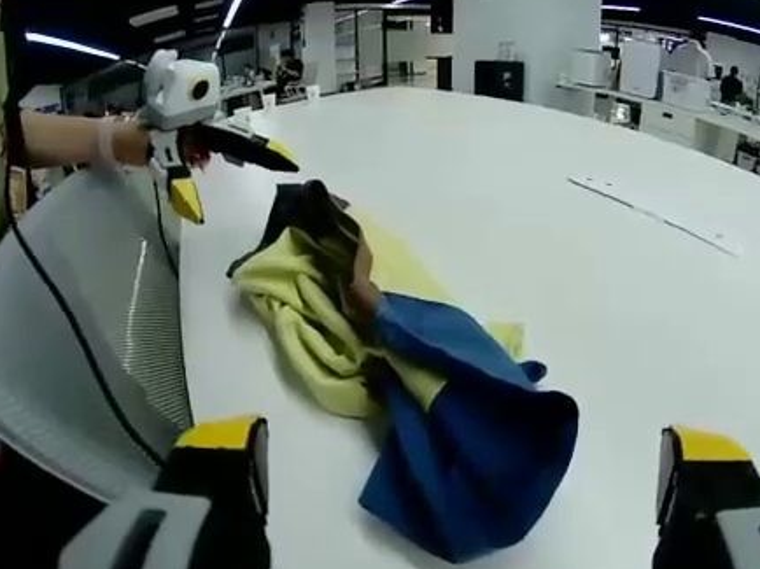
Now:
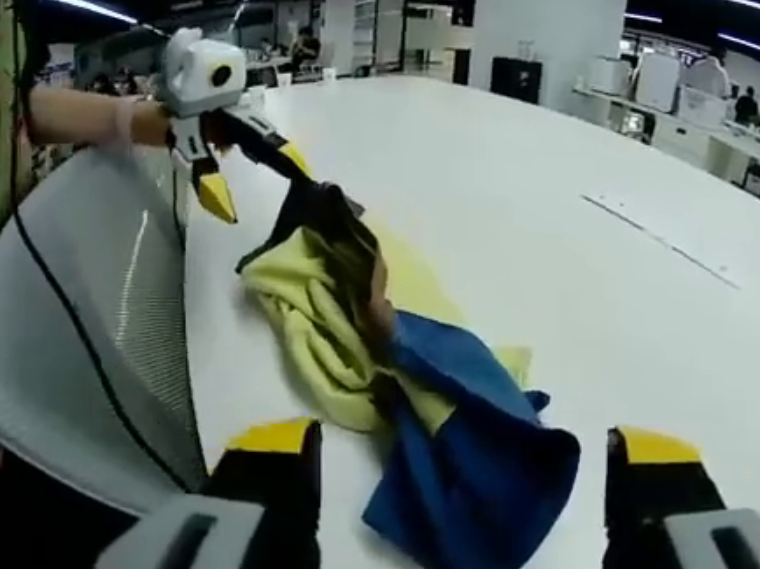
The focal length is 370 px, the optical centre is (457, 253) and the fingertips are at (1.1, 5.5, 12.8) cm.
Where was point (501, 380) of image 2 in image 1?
[493, 351]
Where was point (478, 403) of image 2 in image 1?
[469, 372]
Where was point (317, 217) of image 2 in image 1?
[303, 216]
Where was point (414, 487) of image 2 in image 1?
[408, 468]
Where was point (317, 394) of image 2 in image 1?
[309, 384]
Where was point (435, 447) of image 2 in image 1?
[429, 423]
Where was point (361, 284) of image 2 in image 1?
[347, 272]
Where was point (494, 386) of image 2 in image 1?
[485, 356]
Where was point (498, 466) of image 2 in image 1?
[494, 437]
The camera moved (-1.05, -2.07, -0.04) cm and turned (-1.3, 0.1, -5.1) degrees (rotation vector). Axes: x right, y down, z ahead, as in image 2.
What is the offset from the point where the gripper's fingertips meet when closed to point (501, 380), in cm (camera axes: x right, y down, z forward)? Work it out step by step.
Same point in image 1: (493, 351)
Lens distortion: too large to triangulate
Depth by eye ≈ 19.2 cm
Right of the camera ≈ 2.4 cm
Down from the camera ≈ 6.9 cm
From the fingertips = (right, down, depth) − fingertips = (2.4, 6.9, 19.2) − (1.1, 5.5, 12.8) = (1.3, 1.4, 6.4) cm
Between the fingers? no
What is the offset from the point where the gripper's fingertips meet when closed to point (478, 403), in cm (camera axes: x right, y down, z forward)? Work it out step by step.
Same point in image 1: (469, 372)
Lens distortion: too large to triangulate
Depth by eye ≈ 17.5 cm
Right of the camera ≈ 1.0 cm
Down from the camera ≈ 7.5 cm
From the fingertips = (right, down, depth) − fingertips = (1.0, 7.5, 17.5) − (1.1, 5.5, 12.8) = (-0.1, 2.0, 4.7) cm
Between the fingers? no
